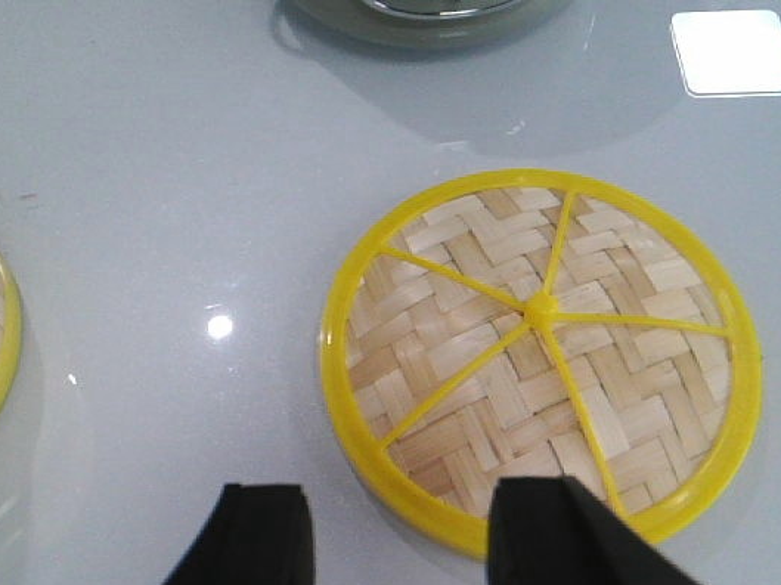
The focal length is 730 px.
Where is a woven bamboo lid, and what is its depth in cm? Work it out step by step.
Location: (529, 324)
Endpoints: (324, 378), (757, 341)
Size in pixels = sqrt((757 - 324)^2 + (378 - 341)^2) = 435 px
Actual size ≈ 21.9 cm
Depth = focal length * actual size / size in pixels = 730 * 21.9 / 435 = 36.8 cm
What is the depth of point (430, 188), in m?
0.424
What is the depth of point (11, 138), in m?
0.477
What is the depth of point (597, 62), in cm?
49.3
